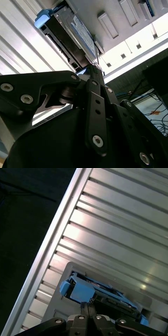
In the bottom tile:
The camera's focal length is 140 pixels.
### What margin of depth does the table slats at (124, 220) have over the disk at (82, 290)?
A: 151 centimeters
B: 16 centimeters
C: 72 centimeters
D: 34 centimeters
B

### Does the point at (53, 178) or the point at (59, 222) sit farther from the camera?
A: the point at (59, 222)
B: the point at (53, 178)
B

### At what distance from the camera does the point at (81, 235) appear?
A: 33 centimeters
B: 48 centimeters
A

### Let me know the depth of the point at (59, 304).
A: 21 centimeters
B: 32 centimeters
B

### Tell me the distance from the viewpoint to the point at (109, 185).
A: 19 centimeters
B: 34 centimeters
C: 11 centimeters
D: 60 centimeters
B

